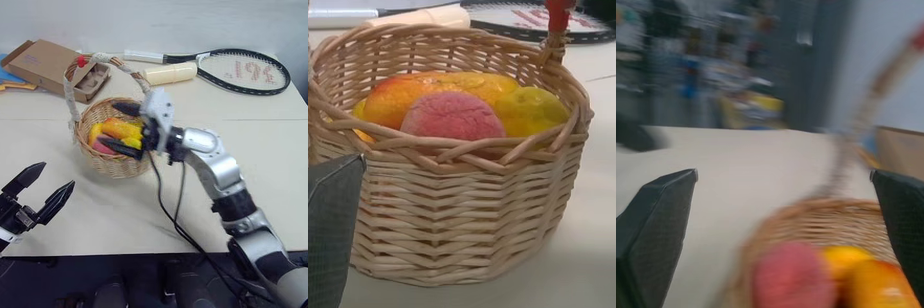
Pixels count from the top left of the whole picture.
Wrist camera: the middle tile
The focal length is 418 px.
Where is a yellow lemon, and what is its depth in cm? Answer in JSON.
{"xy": [532, 106], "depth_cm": 28.1}
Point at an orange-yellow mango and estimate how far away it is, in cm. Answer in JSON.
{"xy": [405, 93], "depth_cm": 28.8}
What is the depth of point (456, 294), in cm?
24.8
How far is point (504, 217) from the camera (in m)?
0.23
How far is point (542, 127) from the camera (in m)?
0.27
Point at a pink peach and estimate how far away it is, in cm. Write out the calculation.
Position in the image: (452, 118)
Opposite edges: (409, 111), (499, 119)
Apparent size = sqrt((499 - 409)^2 + (119 - 111)^2) = 90 px
True size ≈ 5.0 cm
Distance from the camera = focal length * true size / apparent size = 418 * 5.0 / 90 = 23.2 cm
